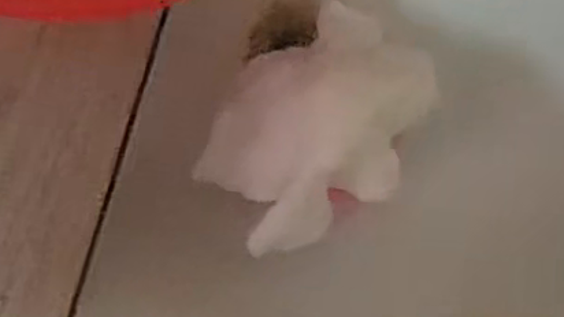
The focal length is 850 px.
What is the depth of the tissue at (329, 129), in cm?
44.4
